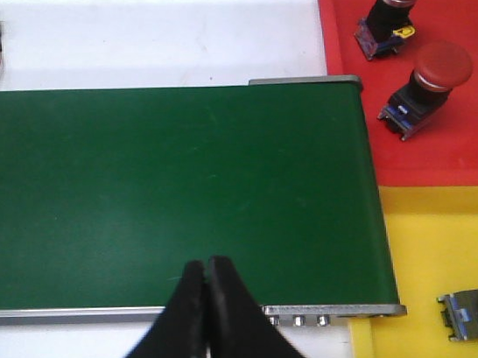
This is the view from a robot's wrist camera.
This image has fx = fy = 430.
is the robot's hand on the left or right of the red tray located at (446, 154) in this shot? Left.
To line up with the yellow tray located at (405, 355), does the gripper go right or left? Right.
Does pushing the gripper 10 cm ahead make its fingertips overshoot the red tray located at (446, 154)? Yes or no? No.
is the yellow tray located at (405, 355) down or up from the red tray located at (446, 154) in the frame Down.
